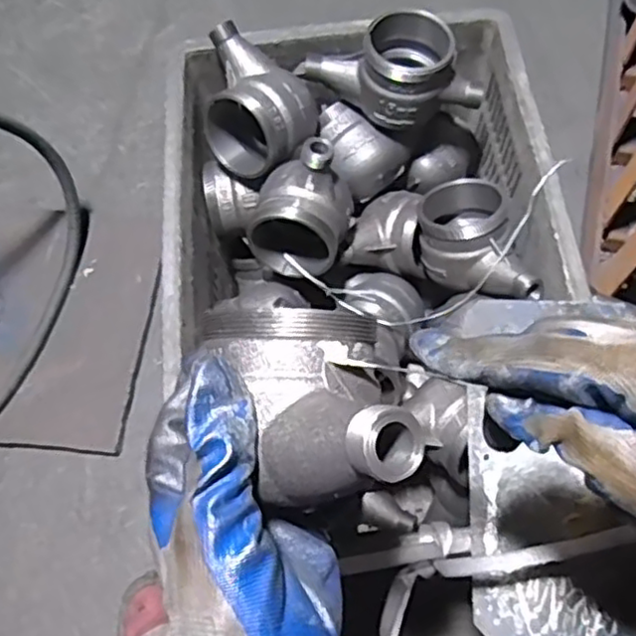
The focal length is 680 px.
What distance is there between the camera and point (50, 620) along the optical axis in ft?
2.346

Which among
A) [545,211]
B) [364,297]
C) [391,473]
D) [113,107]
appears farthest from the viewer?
[113,107]

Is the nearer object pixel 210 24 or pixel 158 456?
pixel 158 456

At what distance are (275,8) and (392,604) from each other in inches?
33.72

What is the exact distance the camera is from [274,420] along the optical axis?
10.42 inches

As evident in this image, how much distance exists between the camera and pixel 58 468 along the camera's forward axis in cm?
76.6

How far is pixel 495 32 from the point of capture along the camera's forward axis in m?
0.635

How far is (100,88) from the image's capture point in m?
0.945

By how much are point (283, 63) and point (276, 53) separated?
11 millimetres

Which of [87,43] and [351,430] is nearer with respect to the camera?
[351,430]

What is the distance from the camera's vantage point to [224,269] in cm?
71.6

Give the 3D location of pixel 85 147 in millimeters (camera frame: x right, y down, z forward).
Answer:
(-312, -229, 917)

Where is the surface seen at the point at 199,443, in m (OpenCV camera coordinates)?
(-0.044, 0.046, 0.251)

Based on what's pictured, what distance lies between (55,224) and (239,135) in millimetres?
335

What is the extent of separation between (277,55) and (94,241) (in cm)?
34.5

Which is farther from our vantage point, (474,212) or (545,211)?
(474,212)

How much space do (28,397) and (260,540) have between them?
0.610 m

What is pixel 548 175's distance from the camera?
0.554 metres

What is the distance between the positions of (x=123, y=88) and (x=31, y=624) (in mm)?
681

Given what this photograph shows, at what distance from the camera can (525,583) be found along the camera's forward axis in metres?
0.442

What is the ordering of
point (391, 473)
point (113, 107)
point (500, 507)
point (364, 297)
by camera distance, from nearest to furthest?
point (391, 473), point (500, 507), point (364, 297), point (113, 107)

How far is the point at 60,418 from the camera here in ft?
2.539

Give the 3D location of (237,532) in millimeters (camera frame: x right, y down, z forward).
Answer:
(-29, 78, 248)
